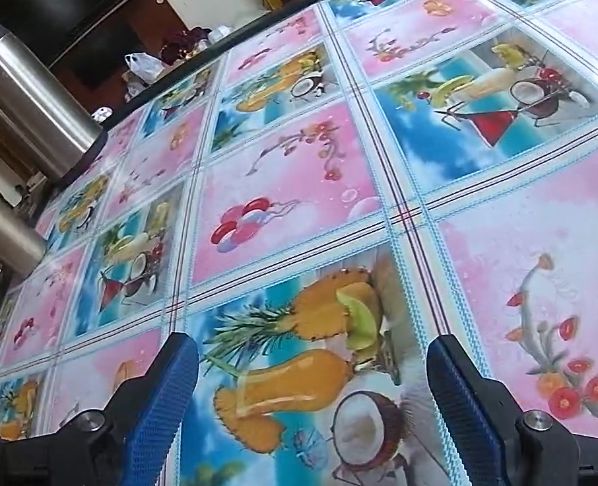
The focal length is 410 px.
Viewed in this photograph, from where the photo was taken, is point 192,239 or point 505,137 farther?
point 192,239

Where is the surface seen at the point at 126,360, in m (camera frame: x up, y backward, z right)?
(-0.077, -0.241, -0.113)

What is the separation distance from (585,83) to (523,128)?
57mm

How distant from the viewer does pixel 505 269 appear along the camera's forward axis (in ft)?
0.507

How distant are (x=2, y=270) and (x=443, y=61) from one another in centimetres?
66.5

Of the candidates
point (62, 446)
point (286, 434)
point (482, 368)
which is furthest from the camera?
point (286, 434)

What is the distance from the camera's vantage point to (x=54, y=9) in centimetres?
177.2

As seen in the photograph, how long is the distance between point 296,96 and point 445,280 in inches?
9.17

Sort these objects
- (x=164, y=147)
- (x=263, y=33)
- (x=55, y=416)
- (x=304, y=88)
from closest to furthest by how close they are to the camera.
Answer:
(x=55, y=416)
(x=304, y=88)
(x=164, y=147)
(x=263, y=33)

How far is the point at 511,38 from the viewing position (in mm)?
241

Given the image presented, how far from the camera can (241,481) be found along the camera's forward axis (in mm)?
156

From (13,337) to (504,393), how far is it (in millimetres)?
471

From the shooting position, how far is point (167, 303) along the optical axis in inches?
9.92

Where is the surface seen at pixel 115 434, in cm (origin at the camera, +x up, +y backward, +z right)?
(-4.0, -7.1, -3.8)

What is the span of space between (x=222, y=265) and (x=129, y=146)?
345 mm

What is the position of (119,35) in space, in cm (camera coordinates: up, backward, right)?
(124.6, -206.6, -110.2)

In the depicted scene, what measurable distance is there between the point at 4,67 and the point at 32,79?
0.170 feet

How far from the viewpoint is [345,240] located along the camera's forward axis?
20.9 centimetres

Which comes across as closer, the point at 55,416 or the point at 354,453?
the point at 354,453

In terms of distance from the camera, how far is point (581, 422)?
105 millimetres

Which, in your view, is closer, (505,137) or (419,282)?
(419,282)

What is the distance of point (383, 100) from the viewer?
0.271 metres

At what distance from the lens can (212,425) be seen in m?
0.181
